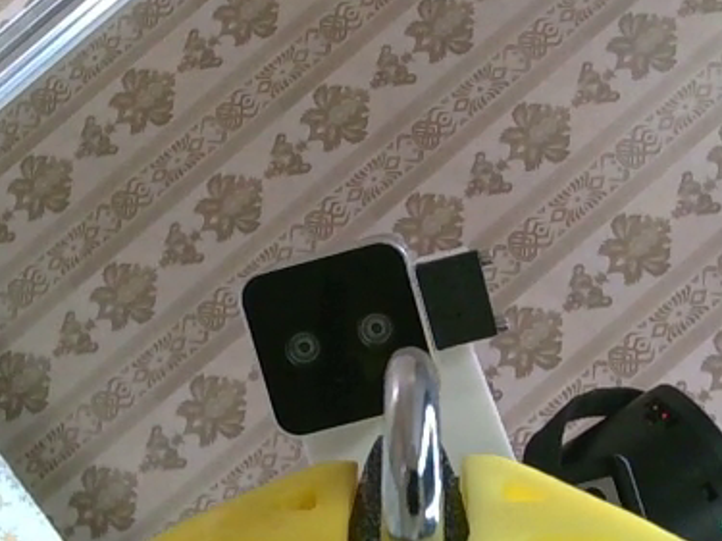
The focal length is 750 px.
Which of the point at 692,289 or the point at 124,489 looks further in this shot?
the point at 124,489

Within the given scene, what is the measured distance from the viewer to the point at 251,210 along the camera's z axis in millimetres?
734

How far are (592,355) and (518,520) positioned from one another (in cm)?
64.9

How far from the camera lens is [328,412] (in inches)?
7.30

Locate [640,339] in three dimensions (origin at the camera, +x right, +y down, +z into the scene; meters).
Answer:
(0.259, 0.064, 0.687)

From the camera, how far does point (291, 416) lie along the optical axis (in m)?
0.186

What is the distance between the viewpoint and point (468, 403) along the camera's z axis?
0.610 ft

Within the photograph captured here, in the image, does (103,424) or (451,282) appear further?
(103,424)

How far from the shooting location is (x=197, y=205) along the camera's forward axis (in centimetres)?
74.1

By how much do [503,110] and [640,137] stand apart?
0.434 feet

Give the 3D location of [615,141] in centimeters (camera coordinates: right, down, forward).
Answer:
(24.2, -12.3, 69.7)

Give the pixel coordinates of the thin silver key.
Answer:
(412, 430)

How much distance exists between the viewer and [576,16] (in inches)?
27.77

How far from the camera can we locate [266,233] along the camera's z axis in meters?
0.732

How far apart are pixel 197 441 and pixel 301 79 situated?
1.190ft

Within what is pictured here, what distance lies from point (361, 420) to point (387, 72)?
58.7cm

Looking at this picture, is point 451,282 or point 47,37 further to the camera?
point 47,37

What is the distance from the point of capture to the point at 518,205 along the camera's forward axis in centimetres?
70.5
